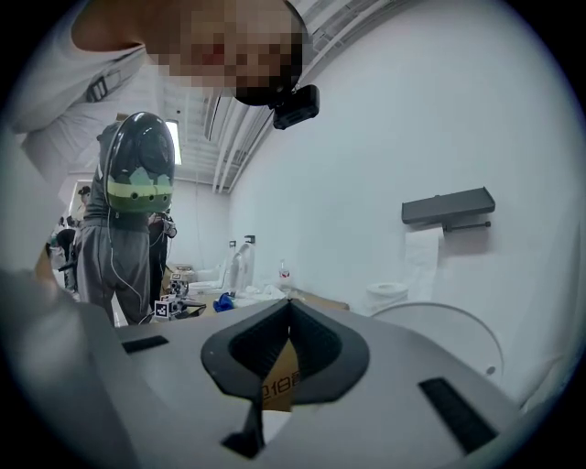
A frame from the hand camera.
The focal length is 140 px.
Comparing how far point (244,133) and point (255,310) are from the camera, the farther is point (244,133).
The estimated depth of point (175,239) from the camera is 2.67 m.
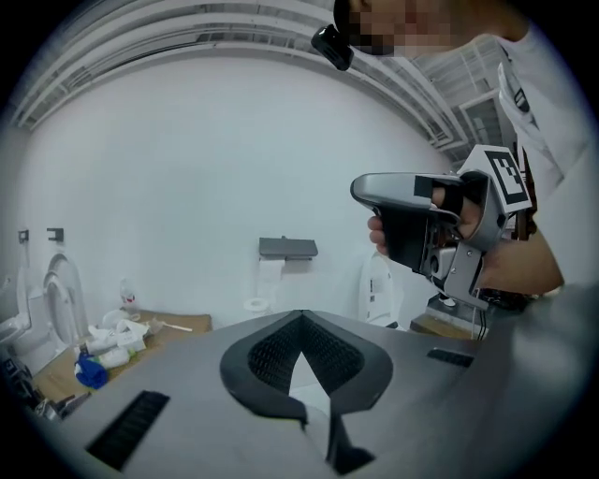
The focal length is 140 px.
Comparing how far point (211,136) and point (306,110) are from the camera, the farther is point (306,110).
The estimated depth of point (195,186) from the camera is 0.57 m.
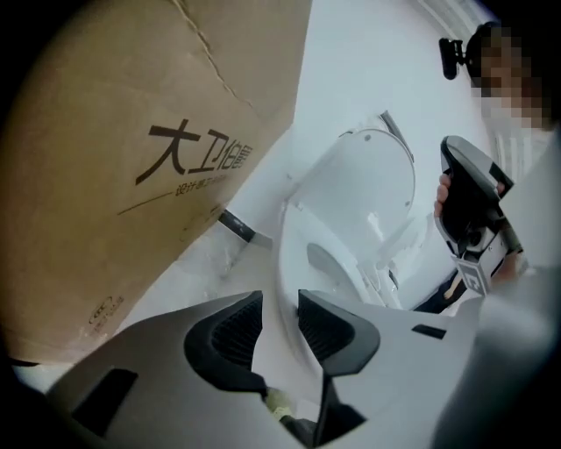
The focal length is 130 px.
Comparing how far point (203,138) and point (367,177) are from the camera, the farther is point (367,177).
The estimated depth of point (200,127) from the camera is 0.12 m.
